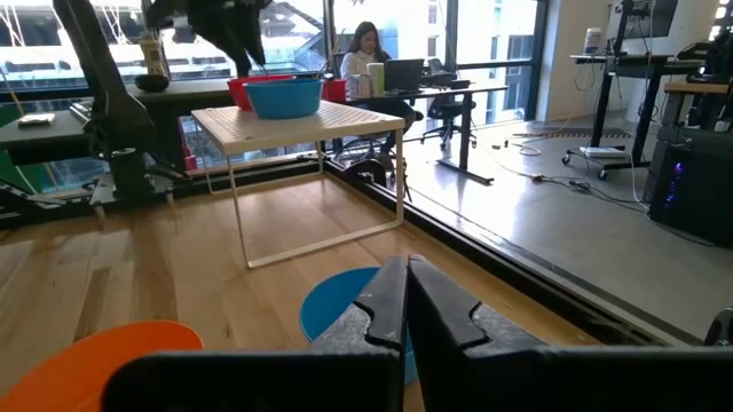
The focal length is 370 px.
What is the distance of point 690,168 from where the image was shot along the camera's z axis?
2.135m

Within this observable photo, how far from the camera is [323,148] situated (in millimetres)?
823

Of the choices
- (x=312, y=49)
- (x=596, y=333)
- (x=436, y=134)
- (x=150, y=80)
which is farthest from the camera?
(x=436, y=134)

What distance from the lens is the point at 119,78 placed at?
0.600 meters

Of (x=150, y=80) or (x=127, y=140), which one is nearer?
(x=127, y=140)

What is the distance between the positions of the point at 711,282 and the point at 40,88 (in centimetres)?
372.0

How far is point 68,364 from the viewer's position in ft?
0.876

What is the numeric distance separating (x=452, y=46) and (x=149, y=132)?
12.993 ft

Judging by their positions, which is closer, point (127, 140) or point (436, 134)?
point (127, 140)

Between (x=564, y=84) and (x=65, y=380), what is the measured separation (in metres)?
5.178

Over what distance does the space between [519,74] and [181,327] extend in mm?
4988

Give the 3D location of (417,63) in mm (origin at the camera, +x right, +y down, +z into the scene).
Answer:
(324, -1078, 2781)

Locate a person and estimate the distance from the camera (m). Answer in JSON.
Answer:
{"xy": [364, 52], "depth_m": 3.148}

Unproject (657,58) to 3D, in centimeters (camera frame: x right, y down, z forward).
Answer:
(197.8, -104.9, 260.5)

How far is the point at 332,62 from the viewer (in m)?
3.315

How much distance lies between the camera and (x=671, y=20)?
103.98 inches

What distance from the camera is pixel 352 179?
70.6cm

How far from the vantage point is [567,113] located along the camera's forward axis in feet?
15.211
